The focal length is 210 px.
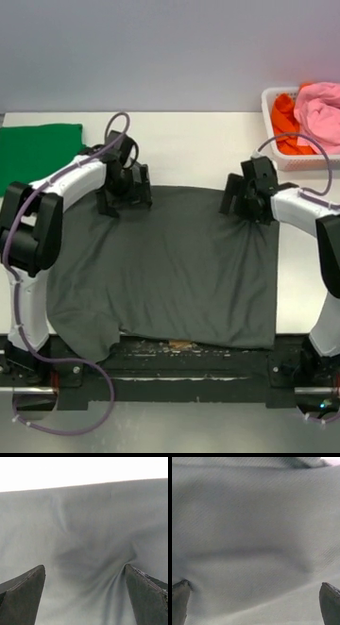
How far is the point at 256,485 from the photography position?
0.12 metres

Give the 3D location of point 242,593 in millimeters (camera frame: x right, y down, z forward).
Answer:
(-10, 41, 162)

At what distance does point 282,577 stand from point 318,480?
0.07 m

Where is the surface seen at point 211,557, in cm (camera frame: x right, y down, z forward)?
(-2.9, 1.1, 14.2)

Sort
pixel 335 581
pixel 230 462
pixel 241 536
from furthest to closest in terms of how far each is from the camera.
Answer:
1. pixel 335 581
2. pixel 241 536
3. pixel 230 462

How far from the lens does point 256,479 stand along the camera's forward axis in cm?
12.4

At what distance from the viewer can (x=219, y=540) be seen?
138mm

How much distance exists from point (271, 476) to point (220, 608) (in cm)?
10.4

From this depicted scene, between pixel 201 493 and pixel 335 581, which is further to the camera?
pixel 335 581

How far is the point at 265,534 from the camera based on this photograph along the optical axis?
0.14 meters

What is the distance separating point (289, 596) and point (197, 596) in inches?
2.91

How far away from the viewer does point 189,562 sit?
14.1 centimetres

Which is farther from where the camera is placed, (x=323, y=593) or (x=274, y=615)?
(x=274, y=615)

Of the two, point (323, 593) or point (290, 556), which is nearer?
point (323, 593)

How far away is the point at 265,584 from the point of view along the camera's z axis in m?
0.16

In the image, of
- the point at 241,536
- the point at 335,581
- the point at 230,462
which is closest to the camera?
the point at 230,462

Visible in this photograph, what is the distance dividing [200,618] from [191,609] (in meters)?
0.01

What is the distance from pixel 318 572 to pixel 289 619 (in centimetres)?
5.8

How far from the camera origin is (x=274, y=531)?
14.3cm

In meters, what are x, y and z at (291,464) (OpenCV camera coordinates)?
(0.021, -0.044, 0.124)

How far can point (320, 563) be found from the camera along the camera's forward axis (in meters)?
0.16

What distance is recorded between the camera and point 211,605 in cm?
16.1

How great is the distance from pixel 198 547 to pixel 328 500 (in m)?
0.09
